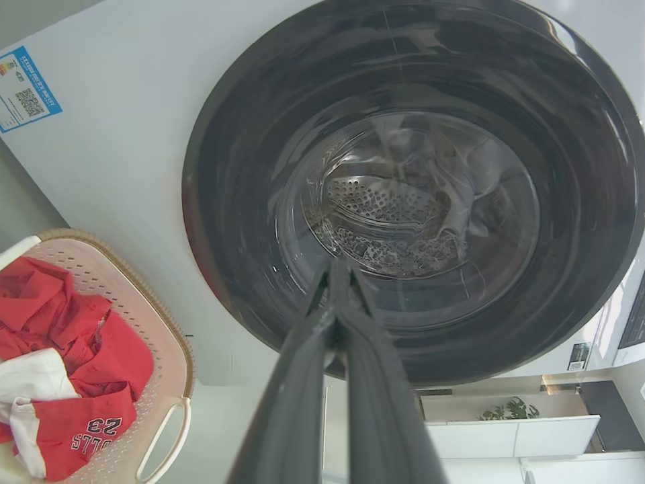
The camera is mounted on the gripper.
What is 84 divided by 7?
12
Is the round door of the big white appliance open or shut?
The round door is shut.
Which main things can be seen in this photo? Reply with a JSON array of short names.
["washing machine", "laundry basket", "red and white clothing", "blue and white label", "green plant", "white cabinet", "gripper"]
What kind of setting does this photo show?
It shows an indoor room with a front-loading washing machine and white cabinets.
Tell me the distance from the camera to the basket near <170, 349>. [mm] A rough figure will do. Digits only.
464
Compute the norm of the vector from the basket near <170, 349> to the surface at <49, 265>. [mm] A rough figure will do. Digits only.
184
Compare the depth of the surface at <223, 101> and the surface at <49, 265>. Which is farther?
surface at <49, 265>
